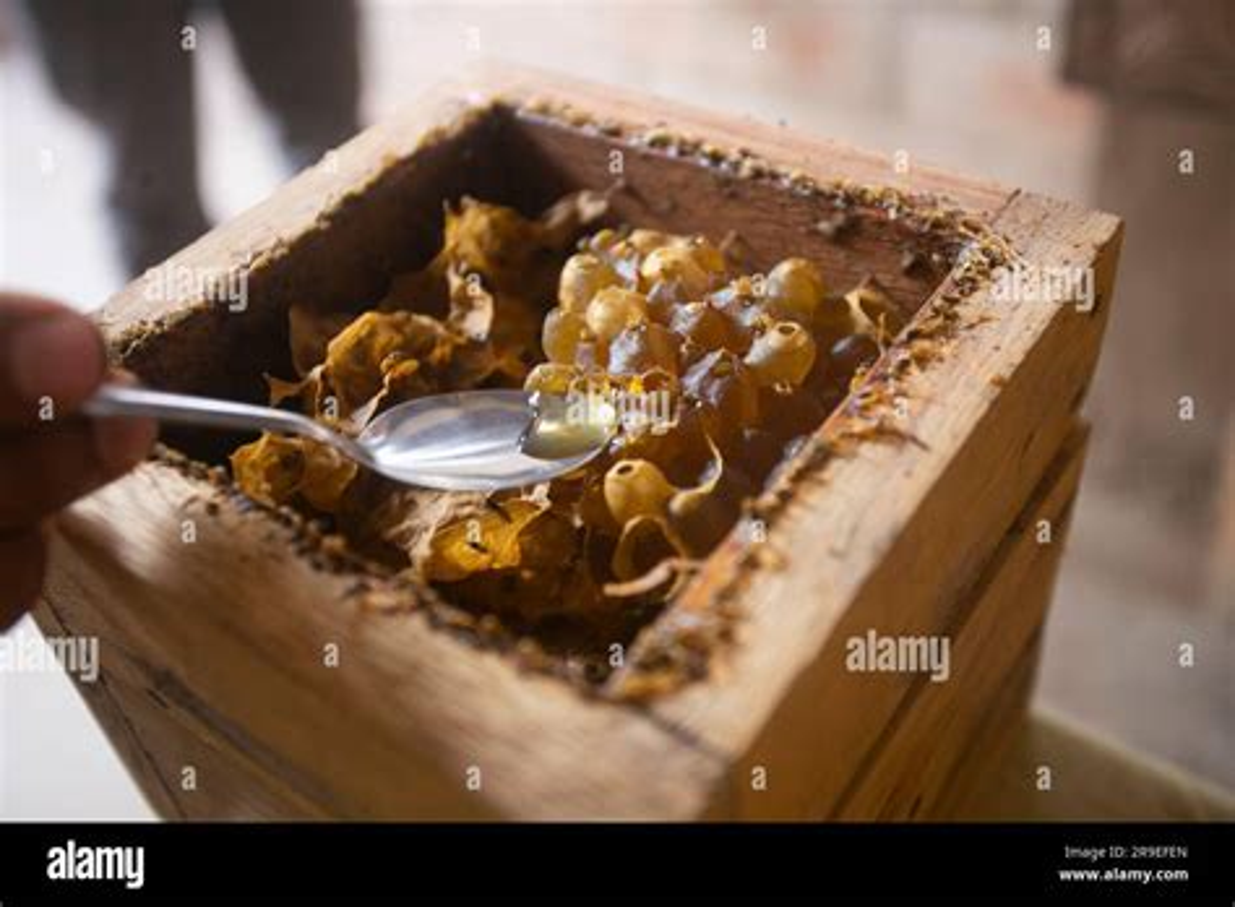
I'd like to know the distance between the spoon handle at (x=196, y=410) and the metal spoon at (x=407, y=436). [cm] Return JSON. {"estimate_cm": 6.4}
